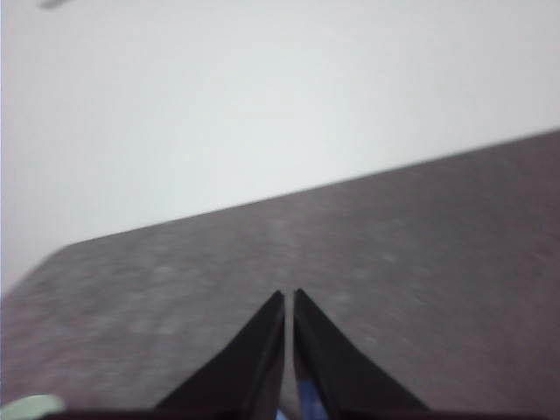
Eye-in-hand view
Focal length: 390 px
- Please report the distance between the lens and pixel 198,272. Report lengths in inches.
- 26.0 in
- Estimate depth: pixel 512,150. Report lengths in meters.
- 0.654 m
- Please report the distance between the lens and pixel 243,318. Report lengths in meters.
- 0.516 m
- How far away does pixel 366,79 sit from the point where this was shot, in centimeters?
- 68.3 cm
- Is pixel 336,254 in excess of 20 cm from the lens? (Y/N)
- Y
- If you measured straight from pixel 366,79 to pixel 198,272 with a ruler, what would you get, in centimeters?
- 43.7 cm
